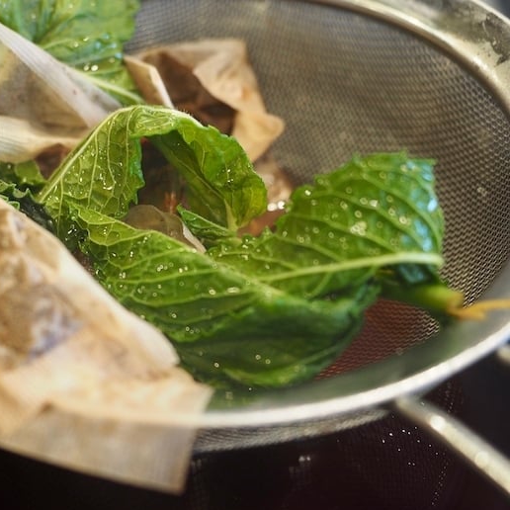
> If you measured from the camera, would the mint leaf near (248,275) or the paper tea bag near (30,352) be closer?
That would be the paper tea bag.
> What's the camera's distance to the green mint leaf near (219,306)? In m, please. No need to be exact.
Depth: 0.19 m.
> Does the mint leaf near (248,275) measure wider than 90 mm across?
no
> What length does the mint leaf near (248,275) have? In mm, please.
Maybe 76 mm.
